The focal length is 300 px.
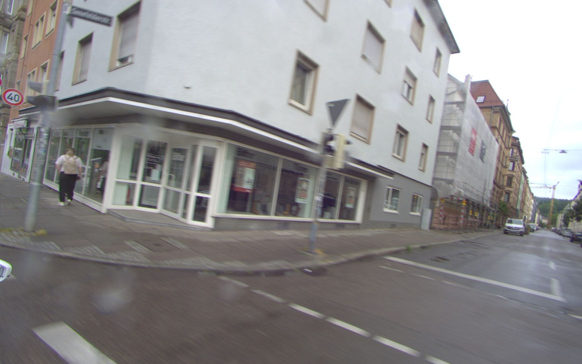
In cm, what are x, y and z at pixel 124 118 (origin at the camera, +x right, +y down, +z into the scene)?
(-447, -185, 797)

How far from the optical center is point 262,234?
28.3ft

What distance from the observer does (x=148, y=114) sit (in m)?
7.23

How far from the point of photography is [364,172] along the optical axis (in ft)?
44.3

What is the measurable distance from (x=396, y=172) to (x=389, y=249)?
7.83m

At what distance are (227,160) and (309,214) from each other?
4.27 m

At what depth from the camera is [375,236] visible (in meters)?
12.4

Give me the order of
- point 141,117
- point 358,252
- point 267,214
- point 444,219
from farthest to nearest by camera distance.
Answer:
point 444,219 > point 267,214 > point 358,252 > point 141,117

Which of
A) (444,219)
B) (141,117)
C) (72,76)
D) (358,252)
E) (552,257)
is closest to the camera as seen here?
(141,117)

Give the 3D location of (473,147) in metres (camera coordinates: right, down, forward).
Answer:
(15.97, -3.64, 26.41)

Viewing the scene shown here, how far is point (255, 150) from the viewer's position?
28.3ft

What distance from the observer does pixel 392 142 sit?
15.8 m

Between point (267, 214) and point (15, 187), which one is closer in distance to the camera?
point (267, 214)

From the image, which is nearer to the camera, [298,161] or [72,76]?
[298,161]

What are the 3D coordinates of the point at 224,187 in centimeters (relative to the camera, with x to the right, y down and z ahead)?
(-185, -8, 820)

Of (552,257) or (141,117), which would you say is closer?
(141,117)

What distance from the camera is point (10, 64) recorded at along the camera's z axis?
24.4 meters

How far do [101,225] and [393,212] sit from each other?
46.8 feet

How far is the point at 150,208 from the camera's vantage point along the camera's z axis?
31.6 feet

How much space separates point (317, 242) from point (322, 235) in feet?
4.71

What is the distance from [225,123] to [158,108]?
1.50 m

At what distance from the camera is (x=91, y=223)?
22.9ft

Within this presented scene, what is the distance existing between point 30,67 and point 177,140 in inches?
682
